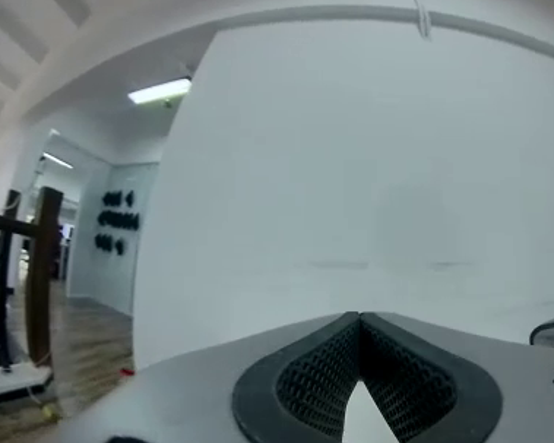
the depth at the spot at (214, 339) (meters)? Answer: The spot at (214, 339) sits about 0.641 m away.
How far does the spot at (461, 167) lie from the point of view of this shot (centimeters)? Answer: It's 49.7 cm away.
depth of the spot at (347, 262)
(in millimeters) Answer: 563 mm from the camera.
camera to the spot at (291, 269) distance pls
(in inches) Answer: Roughly 23.9 in.
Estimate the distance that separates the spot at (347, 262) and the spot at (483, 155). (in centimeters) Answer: My estimate is 56.3 cm.
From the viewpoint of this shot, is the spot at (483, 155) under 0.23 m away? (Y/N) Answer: N
